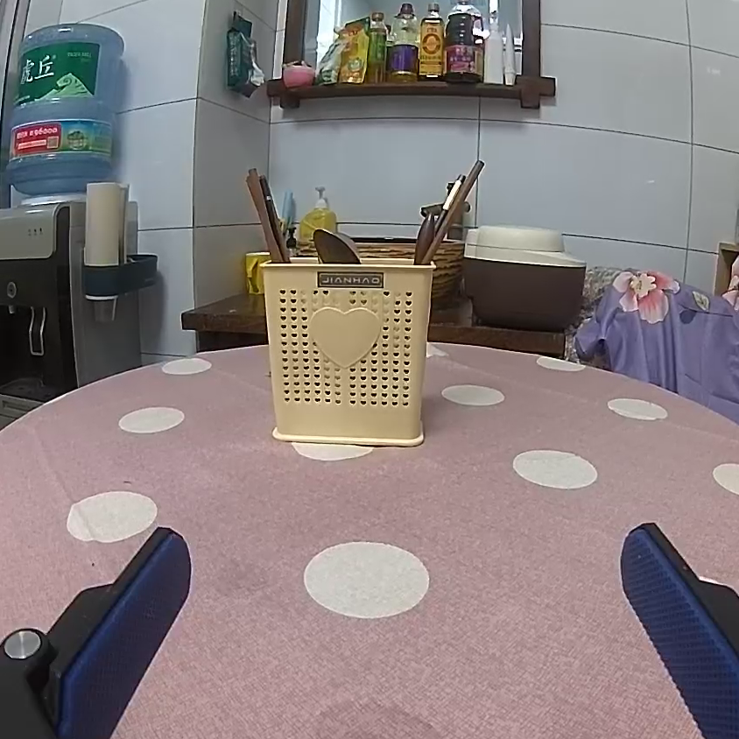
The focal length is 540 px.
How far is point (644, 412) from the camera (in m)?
0.56
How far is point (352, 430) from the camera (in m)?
0.46
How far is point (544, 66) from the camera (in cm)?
123.5
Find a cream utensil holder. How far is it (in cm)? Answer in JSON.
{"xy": [348, 330], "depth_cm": 43.4}
